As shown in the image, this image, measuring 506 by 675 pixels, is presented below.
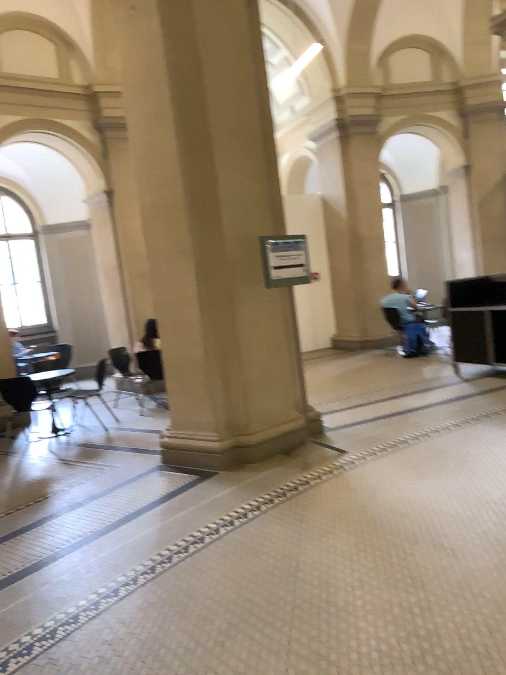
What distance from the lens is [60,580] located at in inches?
120

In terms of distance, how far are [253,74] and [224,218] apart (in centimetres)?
129

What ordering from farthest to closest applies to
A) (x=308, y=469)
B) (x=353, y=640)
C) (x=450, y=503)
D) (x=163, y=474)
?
(x=163, y=474), (x=308, y=469), (x=450, y=503), (x=353, y=640)

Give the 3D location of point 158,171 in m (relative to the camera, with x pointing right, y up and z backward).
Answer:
(-0.78, 1.34, -4.59)

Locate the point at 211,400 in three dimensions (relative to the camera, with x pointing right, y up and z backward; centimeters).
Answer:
(-36, -54, -468)

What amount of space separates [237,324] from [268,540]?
1.94m

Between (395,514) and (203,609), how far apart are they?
1313mm

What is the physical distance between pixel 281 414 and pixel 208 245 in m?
1.59

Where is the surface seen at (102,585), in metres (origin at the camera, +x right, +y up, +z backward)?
(-0.79, -1.30, -2.93)

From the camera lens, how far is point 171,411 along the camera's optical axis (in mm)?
4832

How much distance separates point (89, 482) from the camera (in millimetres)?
4594

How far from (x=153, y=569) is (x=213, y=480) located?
1.35 m

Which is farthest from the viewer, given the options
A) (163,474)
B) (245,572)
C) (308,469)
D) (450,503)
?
(163,474)

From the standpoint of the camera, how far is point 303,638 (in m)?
2.30

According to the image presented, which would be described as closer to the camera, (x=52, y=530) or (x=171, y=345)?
(x=52, y=530)

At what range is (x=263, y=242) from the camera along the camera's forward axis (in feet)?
14.3

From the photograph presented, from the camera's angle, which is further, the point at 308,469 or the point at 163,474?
the point at 163,474

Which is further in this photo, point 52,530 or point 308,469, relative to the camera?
point 308,469

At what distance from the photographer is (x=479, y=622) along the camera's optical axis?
2270 millimetres

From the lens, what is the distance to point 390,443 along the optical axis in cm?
466

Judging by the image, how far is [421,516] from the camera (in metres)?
3.25

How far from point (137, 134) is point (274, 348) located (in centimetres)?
213

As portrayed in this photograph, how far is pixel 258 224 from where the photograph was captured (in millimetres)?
4742
